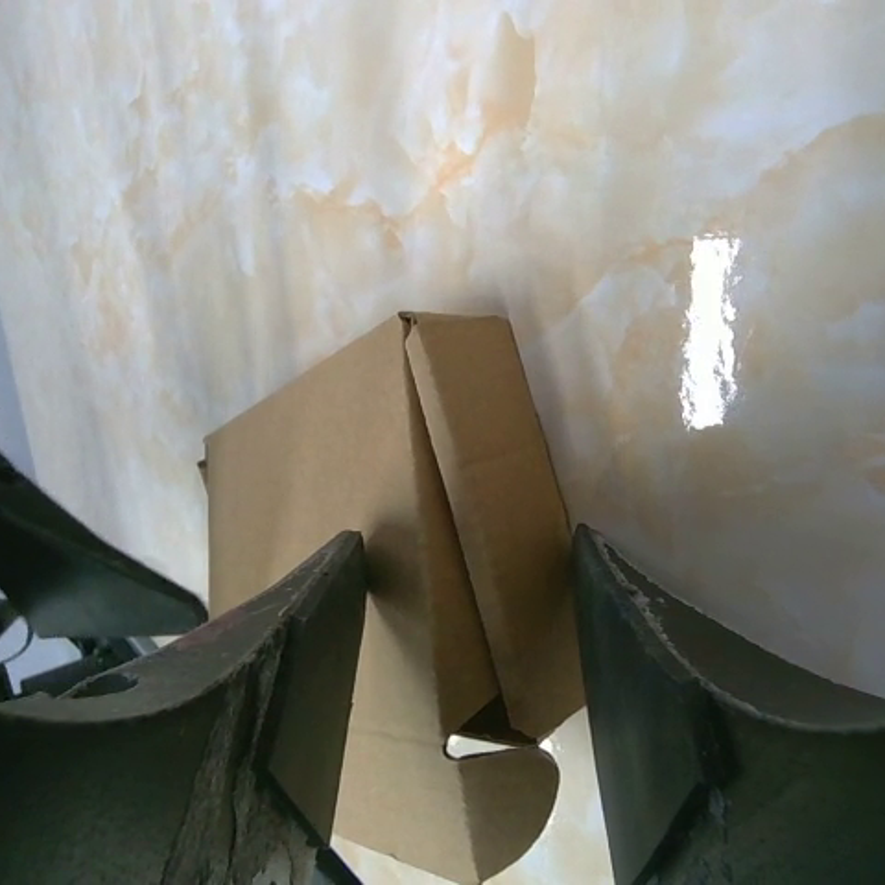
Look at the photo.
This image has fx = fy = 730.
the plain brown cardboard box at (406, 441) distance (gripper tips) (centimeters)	2.7
